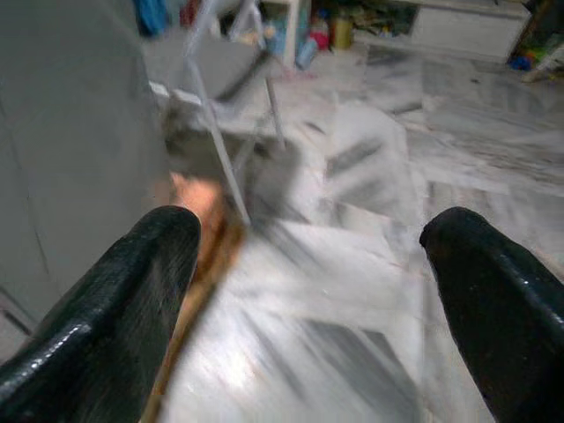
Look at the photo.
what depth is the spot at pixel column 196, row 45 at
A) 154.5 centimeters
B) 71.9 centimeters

B) 71.9 centimeters

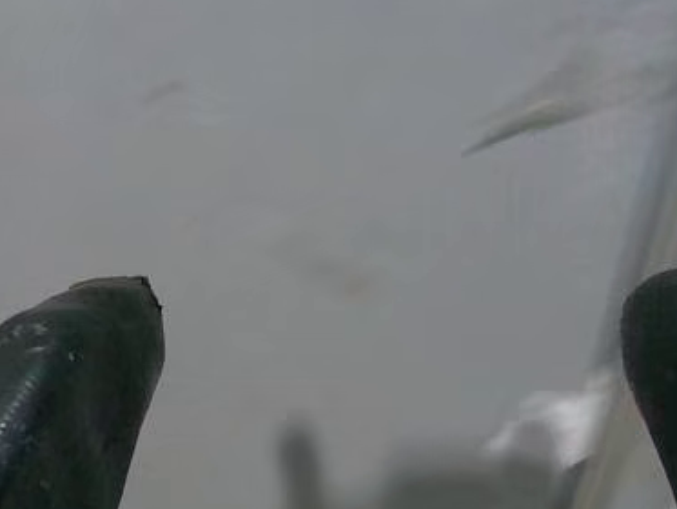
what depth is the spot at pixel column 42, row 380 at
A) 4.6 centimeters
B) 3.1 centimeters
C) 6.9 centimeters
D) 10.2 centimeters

C) 6.9 centimeters

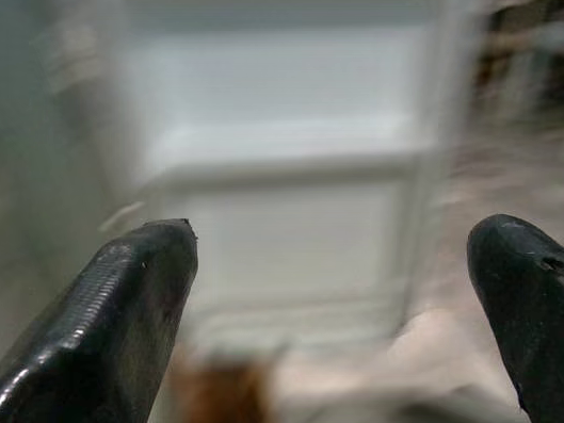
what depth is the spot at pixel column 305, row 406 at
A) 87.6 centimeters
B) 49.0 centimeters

A) 87.6 centimeters

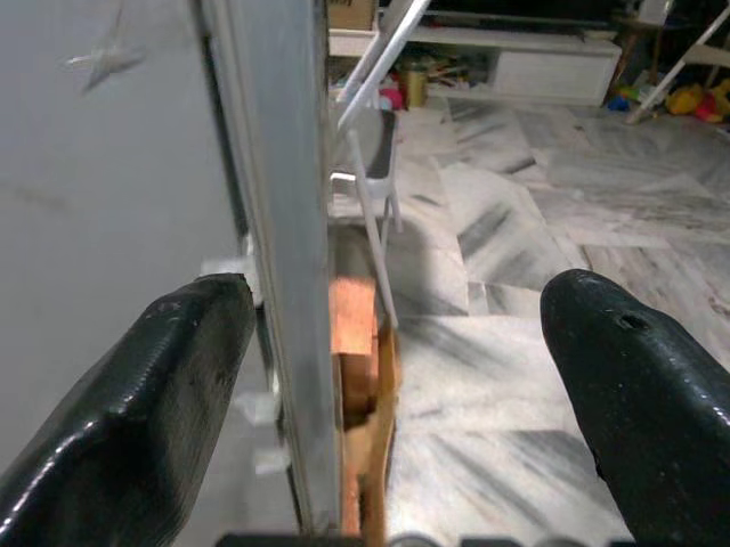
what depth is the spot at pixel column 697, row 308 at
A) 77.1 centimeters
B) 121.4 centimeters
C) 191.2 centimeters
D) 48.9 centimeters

B) 121.4 centimeters

